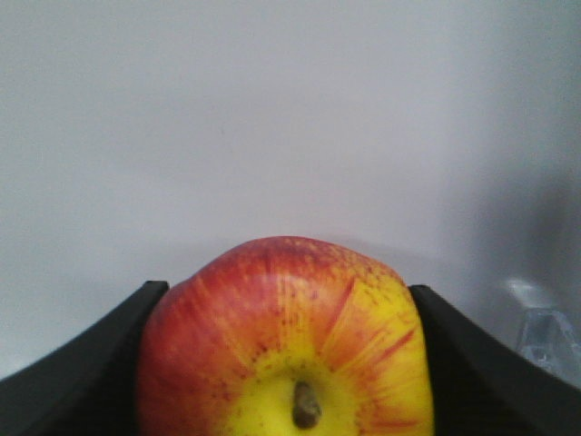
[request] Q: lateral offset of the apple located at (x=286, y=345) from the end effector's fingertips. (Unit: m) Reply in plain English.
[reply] Centering the tool tip on the apple located at (x=286, y=345) calls for a sideways translation of 0.001 meters left.
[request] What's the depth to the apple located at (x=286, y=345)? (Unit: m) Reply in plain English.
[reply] The apple located at (x=286, y=345) lies at roughly 0.089 meters from the camera.
